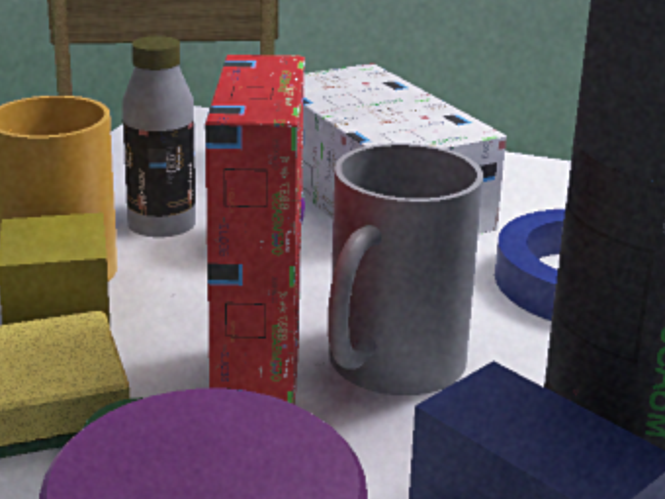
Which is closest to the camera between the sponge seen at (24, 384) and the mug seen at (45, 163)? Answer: the sponge
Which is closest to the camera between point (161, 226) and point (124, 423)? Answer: point (124, 423)
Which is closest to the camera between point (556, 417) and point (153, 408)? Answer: point (153, 408)
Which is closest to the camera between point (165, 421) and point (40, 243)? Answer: point (165, 421)
